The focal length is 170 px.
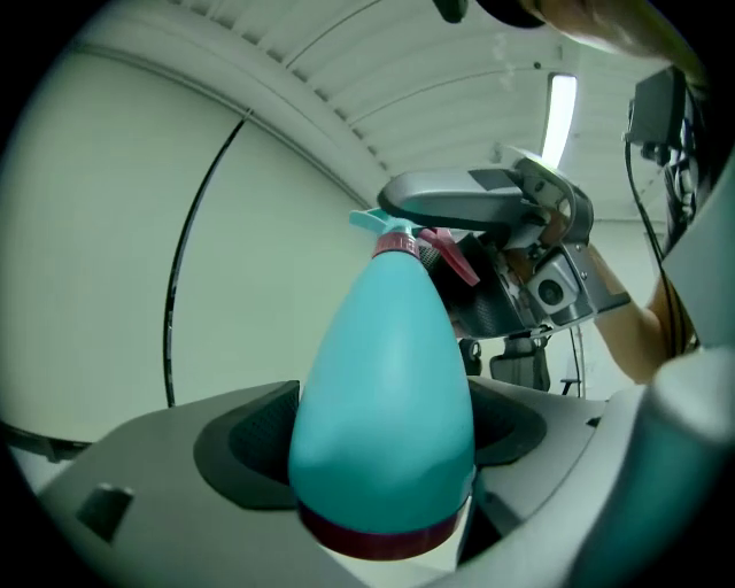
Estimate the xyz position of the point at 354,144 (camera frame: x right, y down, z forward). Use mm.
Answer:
(-183, -1462, 1378)

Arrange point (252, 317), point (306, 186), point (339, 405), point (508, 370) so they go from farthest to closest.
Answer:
point (306, 186), point (508, 370), point (252, 317), point (339, 405)

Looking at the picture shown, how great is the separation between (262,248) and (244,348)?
0.625 m

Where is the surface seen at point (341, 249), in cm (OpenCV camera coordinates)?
(-30.2, -42.4, 162.5)

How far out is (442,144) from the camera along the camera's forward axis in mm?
1374

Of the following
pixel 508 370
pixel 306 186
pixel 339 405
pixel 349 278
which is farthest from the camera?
pixel 349 278

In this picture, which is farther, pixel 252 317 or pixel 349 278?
pixel 349 278

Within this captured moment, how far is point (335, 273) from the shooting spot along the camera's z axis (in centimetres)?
154.3

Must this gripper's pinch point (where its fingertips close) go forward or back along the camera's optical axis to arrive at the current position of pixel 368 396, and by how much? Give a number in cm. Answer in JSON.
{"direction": "back", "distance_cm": 5.0}

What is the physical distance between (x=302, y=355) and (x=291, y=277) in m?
0.581

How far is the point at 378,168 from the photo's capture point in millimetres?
1740

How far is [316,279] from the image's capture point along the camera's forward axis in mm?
1352

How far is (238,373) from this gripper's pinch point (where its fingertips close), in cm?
112.3

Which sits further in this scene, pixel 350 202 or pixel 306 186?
pixel 350 202

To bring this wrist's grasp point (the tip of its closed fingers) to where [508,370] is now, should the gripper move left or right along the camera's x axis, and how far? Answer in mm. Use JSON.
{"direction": "right", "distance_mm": 1040}

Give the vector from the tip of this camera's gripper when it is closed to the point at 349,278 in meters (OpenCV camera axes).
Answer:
(-0.240, -0.206, 1.600)

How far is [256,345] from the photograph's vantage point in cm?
91.9

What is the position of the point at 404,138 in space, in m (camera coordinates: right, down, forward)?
(0.316, -1.552, 1.373)

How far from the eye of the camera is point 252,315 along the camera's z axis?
35.95 inches

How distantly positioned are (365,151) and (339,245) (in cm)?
107.1

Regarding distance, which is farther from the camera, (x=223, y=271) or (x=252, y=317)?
(x=252, y=317)

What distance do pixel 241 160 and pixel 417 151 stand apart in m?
1.643

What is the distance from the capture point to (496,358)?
3.718 ft

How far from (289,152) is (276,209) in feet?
1.893

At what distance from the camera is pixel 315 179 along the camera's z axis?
1347 millimetres

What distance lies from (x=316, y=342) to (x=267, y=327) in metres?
0.432

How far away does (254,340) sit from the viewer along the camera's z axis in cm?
91.2
